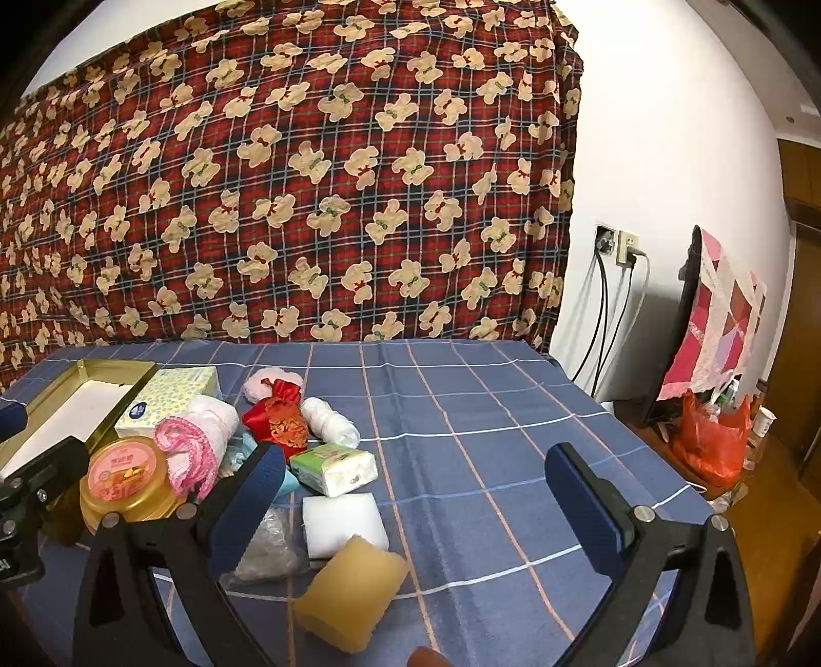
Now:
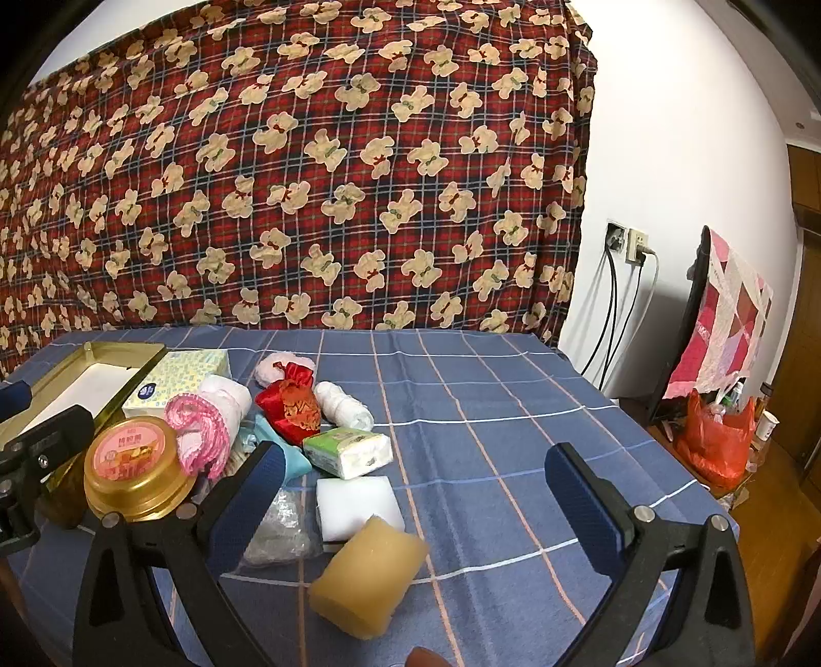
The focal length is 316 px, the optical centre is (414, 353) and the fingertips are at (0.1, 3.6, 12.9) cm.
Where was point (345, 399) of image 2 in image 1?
[331, 415]
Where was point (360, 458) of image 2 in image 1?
[344, 477]
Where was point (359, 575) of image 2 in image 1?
[342, 592]
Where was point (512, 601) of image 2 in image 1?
[498, 615]
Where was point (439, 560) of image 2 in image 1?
[425, 574]
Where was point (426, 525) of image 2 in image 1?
[412, 540]
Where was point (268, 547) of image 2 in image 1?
[257, 564]
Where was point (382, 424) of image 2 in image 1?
[369, 439]
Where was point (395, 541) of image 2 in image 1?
[377, 559]
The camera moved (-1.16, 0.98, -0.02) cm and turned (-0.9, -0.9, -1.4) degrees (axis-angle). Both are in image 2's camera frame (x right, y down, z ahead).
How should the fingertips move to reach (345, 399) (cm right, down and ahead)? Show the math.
Match in image 1: (331, 415)
Lens distortion: too large to triangulate
Depth ≈ 32.0 cm
Right of the camera ≈ -7.2 cm
Down from the camera ≈ 4.8 cm
From the fingertips = (right, down, depth) - fingertips = (-7.2, 4.8, 32.0) - (0.1, 3.6, 12.9) = (-7.3, 1.2, 19.1) cm
If I closed now, would that point be between the fingertips? no
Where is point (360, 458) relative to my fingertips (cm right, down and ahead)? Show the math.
Match in image 1: (344, 477)
Lens distortion: too large to triangulate
Depth ≈ 23.1 cm
Right of the camera ≈ -4.1 cm
Down from the camera ≈ 8.1 cm
From the fingertips = (right, down, depth) - fingertips = (-4.1, 8.1, 23.1) - (0.1, 3.6, 12.9) = (-4.2, 4.5, 10.2) cm
If I closed now, would that point be between the fingertips? no
